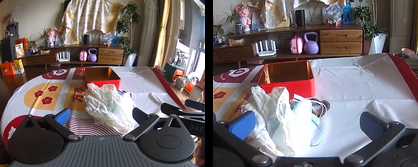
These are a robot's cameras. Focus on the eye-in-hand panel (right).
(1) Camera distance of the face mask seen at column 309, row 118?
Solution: Roughly 0.35 metres from the viewpoint.
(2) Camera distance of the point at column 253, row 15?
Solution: Roughly 1.93 metres from the viewpoint.
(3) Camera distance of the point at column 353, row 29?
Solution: Roughly 1.70 metres from the viewpoint.
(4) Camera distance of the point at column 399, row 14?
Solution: Roughly 1.55 metres from the viewpoint.
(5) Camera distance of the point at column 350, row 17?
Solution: Roughly 1.91 metres from the viewpoint.
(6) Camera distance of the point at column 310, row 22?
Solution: Roughly 2.01 metres from the viewpoint.
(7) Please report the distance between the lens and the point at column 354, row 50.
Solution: It's roughly 1.81 metres from the lens.
